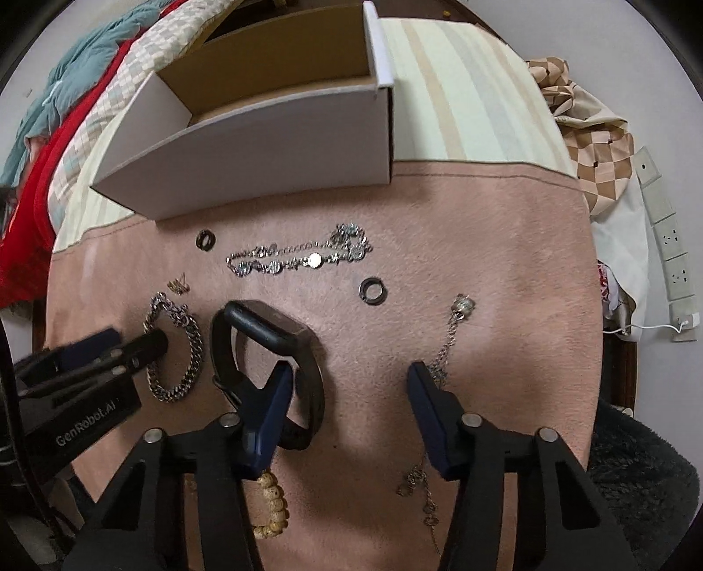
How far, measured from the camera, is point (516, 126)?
0.443 feet

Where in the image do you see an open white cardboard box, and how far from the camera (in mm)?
[263, 146], 103 mm

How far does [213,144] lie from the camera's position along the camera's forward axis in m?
0.095

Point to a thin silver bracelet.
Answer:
(299, 260)

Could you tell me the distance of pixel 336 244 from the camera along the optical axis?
137 millimetres

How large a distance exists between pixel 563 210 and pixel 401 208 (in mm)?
107

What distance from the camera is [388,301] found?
0.130 metres

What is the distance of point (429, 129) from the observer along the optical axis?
5.61 inches

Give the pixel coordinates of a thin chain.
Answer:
(417, 476)

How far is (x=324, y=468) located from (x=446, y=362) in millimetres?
83

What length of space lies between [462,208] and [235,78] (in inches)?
7.75

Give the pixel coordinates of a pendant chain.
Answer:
[452,333]

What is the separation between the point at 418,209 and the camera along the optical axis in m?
0.135

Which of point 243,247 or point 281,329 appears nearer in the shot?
point 281,329

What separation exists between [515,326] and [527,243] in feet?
0.153

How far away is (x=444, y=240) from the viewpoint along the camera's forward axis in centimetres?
13.1

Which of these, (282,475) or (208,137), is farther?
(282,475)

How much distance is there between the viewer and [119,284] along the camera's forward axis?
0.158 metres

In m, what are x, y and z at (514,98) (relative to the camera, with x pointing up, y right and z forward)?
(0.157, 0.129, 0.139)

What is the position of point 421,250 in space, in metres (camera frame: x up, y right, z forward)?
(0.024, 0.035, 0.131)

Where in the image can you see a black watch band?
[273, 333]

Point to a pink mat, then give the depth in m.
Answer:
(504,245), 0.126 m

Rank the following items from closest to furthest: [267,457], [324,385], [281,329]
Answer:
[267,457]
[281,329]
[324,385]
